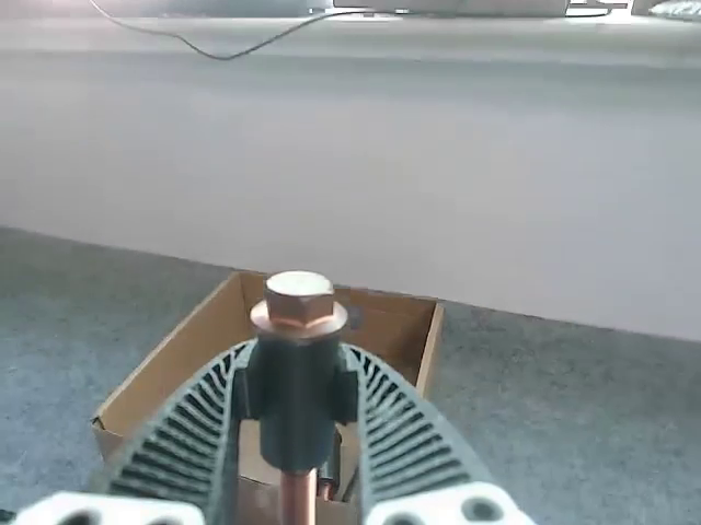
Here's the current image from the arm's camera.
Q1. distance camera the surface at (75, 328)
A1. About 52.3 cm

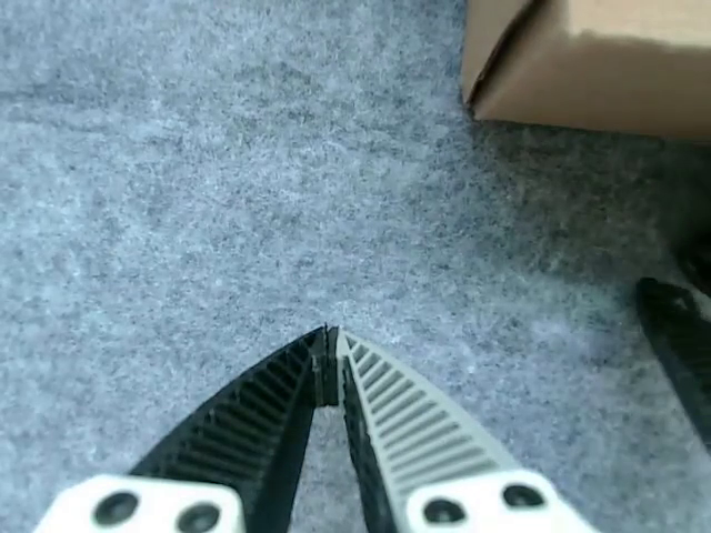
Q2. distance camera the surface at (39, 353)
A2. About 13.4 cm

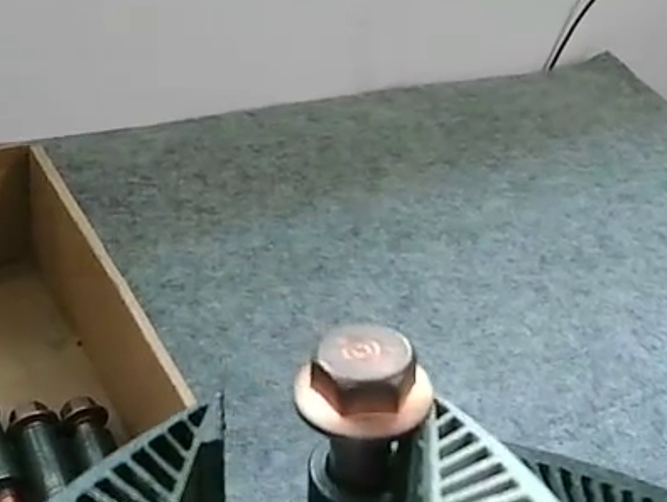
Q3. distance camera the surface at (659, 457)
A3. About 33.8 cm

